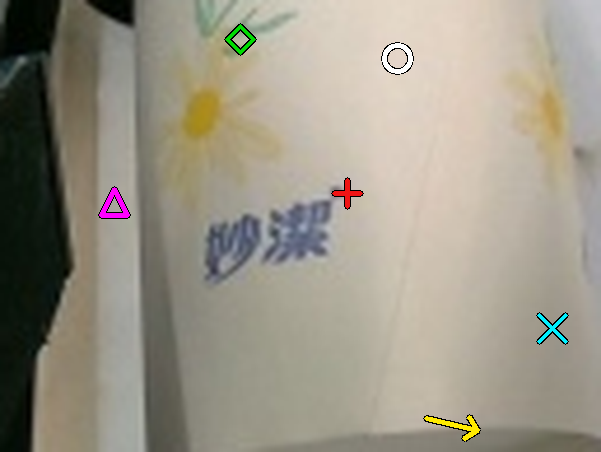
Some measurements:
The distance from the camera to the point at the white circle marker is 9.6 centimetres.
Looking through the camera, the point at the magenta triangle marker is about 28.9 centimetres away.
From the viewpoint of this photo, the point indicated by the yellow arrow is 8.9 centimetres away.
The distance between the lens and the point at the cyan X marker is 9.5 centimetres.
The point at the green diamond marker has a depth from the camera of 10.0 centimetres.
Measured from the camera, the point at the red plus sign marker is 9.3 centimetres away.
